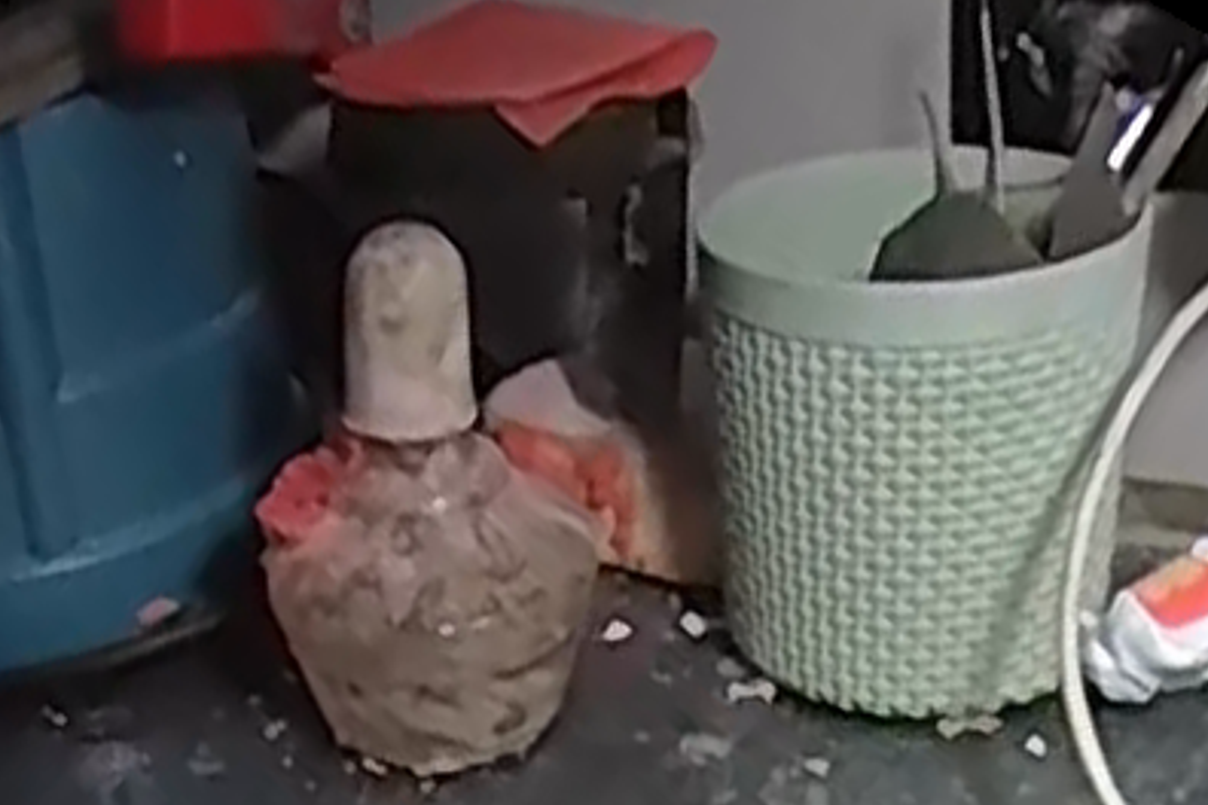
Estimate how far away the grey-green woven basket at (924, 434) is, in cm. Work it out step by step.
Edge pixels: (924, 150), (924, 718)
Actual size ≈ 13.1 cm
Size in the image = 718 - 150 = 568 px
Focal length ≈ 2000 px
Depth = focal length × actual size / size in the image = 2000 × 13.1 / 568 = 46.1 cm
